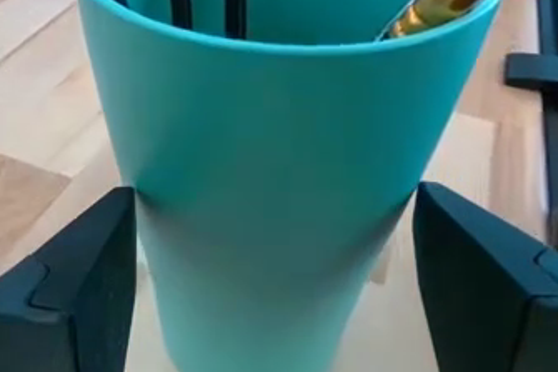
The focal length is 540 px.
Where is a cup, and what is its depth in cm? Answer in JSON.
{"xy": [279, 119], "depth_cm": 7.9}
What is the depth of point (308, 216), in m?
0.09
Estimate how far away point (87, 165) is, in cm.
23.6
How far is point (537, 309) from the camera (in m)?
0.06
